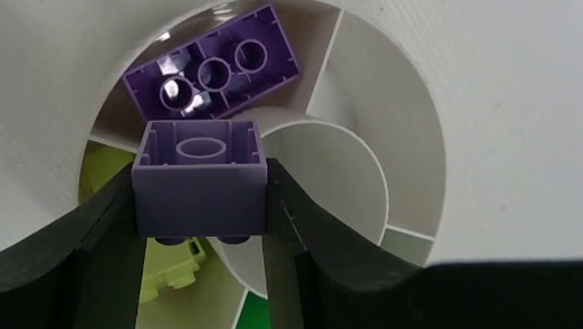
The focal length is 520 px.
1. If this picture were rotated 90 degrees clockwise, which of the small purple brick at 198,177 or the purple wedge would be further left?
the small purple brick
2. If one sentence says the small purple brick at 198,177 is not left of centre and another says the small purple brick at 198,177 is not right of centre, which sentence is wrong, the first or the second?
the first
